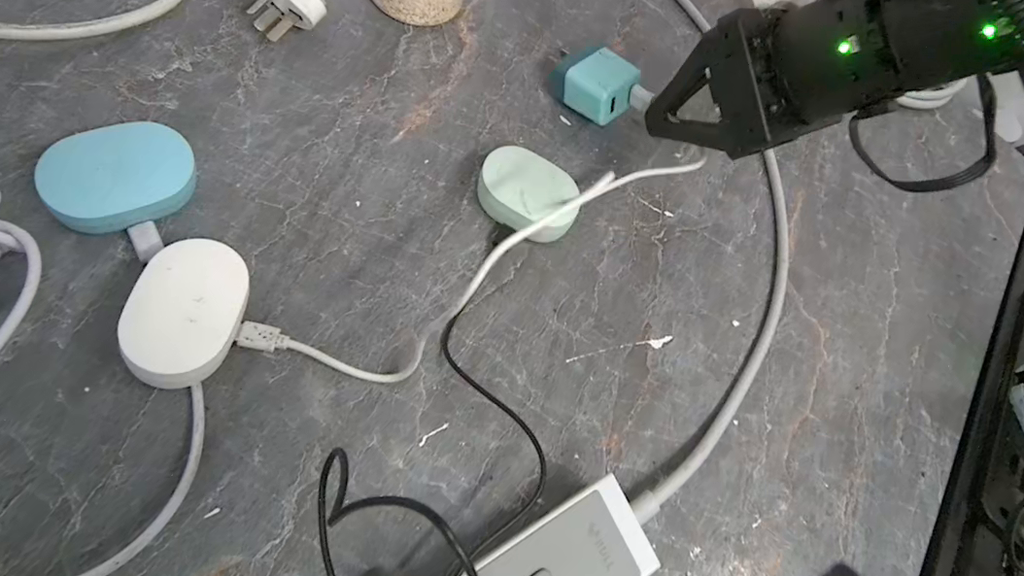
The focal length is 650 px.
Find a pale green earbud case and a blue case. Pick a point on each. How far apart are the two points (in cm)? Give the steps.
Pale green earbud case: pixel (530, 193), depth ≈ 36.5 cm
Blue case: pixel (116, 179), depth ≈ 29.1 cm
Offset in the image plane ≈ 17.7 cm
Depth offset = 36.5 - 29.1 = 7.4 cm
Distance = sqrt(offset in the image plane^2 + depth offset^2) = sqrt(17.7^2 + 7.4^2) = 19.2 cm
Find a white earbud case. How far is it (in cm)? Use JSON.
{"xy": [181, 315], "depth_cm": 27.2}
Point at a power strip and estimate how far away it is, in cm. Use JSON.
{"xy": [574, 566], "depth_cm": 27.4}
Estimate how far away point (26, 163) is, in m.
0.31
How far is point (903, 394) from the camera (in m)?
0.42
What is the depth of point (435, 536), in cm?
29.0
